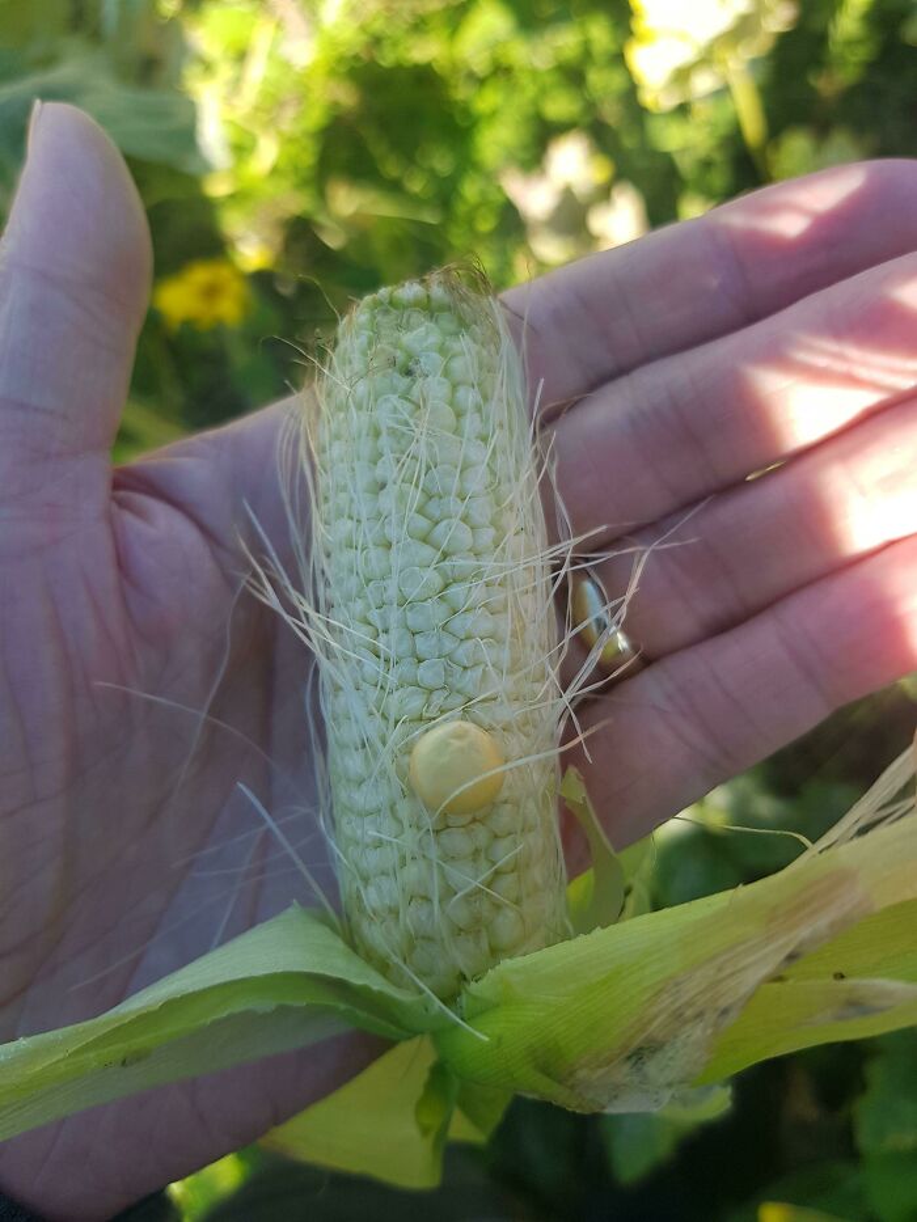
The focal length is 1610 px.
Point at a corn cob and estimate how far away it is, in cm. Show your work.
Position in the image: (438, 638)
Endpoints: (417, 282), (453, 994)
Apparent size = sqrt((453 - 417)^2 + (994 - 282)^2) = 713 px
Physical size: about 9.8 cm
Depth = focal length * physical size / apparent size = 1610 * 9.8 / 713 = 22.1 cm
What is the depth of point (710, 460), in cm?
24.6
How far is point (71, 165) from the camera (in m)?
0.234
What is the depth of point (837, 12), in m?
0.326
